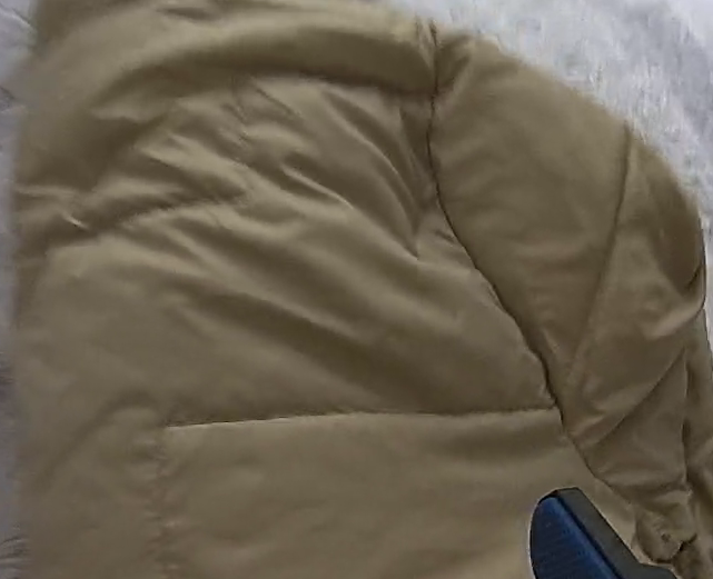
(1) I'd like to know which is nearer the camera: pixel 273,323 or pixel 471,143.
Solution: The closer one is pixel 273,323.
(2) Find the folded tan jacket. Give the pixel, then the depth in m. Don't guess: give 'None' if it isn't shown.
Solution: 329,337, 0.200 m
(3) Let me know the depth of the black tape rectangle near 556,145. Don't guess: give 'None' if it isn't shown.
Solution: None
